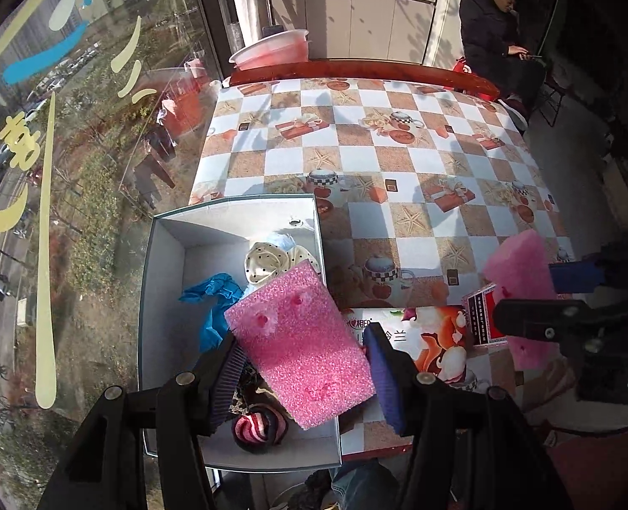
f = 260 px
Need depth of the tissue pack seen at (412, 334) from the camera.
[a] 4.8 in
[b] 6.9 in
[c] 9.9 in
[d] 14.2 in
[c]
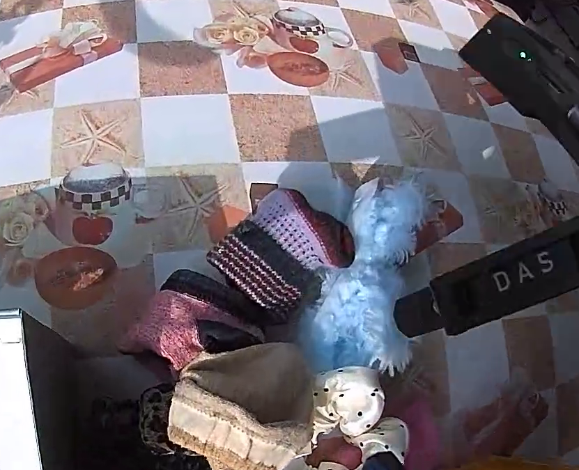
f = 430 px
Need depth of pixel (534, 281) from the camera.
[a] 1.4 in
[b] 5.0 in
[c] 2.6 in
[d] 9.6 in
[b]
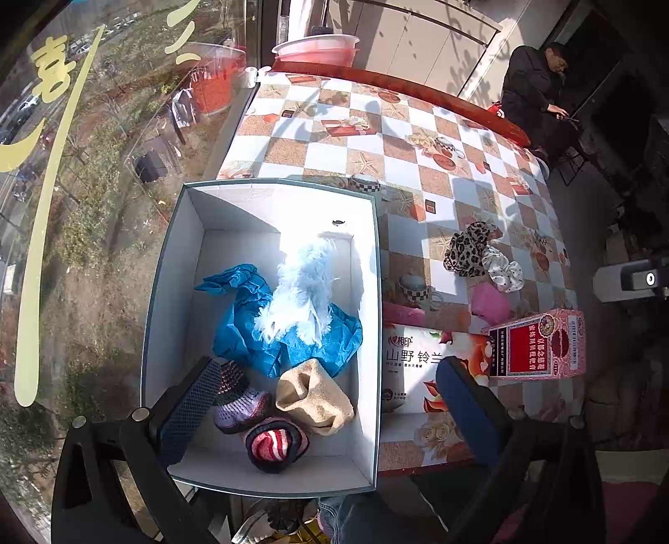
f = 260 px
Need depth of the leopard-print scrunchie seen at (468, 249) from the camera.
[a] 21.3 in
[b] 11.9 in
[b]
